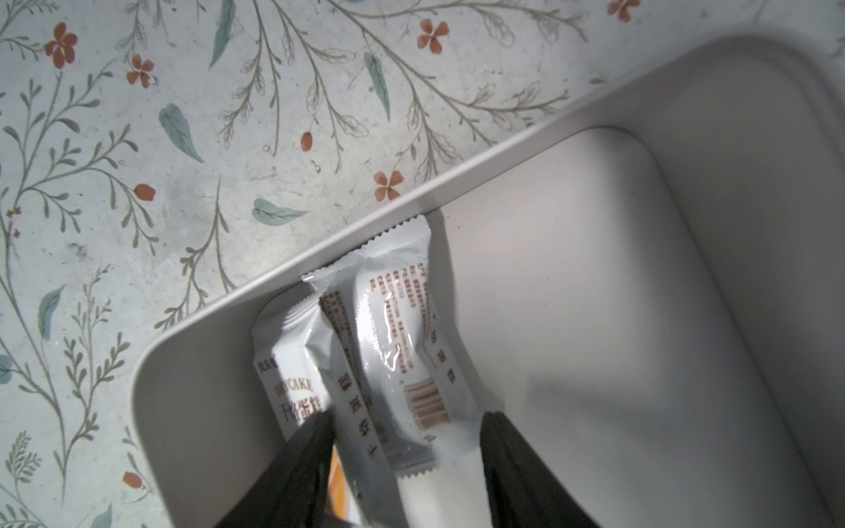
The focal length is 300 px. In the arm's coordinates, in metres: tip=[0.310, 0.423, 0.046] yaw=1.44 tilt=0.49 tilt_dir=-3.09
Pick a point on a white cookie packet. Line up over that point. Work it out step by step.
White cookie packet: at (398, 346)
Where the gripper would land: (413, 419)
Error right in the picture ~ -0.006 m
Error up in the picture ~ 0.022 m
Picture right, in the arm's axes = (cos(yaw), sin(yaw)) = (cos(1.44), sin(1.44)) = (0.130, 0.991)
Picture up, in the arm's axes = (-sin(yaw), cos(yaw)) = (-0.991, 0.130)
Move = error right * picture right + error up * picture up = -0.006 * (0.130, 0.991) + 0.022 * (-0.991, 0.130) = (-0.023, -0.003) m
Target = tip + move = (0.310, 0.423) + (-0.023, -0.003) = (0.287, 0.420) m
Length of the move = sqrt((-0.023)**2 + (-0.003)**2) = 0.023 m
Lined up already (within 0.02 m)? 0.023 >= 0.02, so no
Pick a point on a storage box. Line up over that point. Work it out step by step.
Storage box: at (593, 320)
Where the gripper would land: (413, 419)
Error right in the picture ~ 0.071 m
Error up in the picture ~ 0.028 m
Picture right, in the arm's axes = (cos(yaw), sin(yaw)) = (cos(1.44), sin(1.44)) = (0.130, 0.991)
Picture up, in the arm's axes = (-sin(yaw), cos(yaw)) = (-0.991, 0.130)
Move = error right * picture right + error up * picture up = 0.071 * (0.130, 0.991) + 0.028 * (-0.991, 0.130) = (-0.019, 0.074) m
Target = tip + move = (0.310, 0.423) + (-0.019, 0.074) = (0.291, 0.497) m
Length of the move = sqrt((-0.019)**2 + 0.074**2) = 0.076 m
Lined up already (within 0.02 m)? 0.076 >= 0.02, so no
